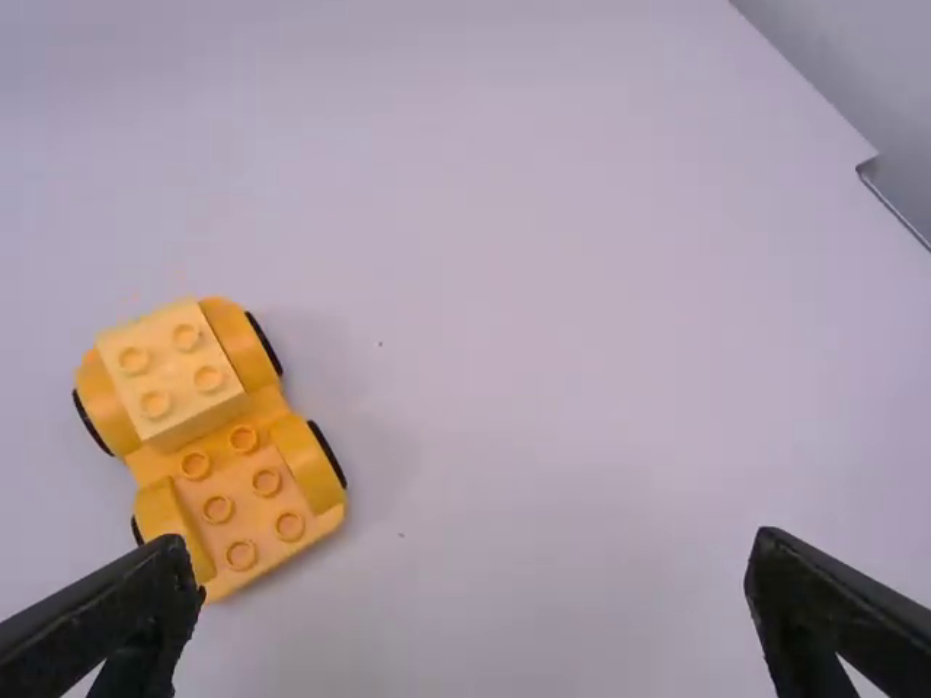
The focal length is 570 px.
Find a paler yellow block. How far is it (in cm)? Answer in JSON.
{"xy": [179, 396], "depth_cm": 16.9}
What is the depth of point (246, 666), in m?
0.176
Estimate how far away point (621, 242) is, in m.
0.273
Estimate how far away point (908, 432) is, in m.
0.254
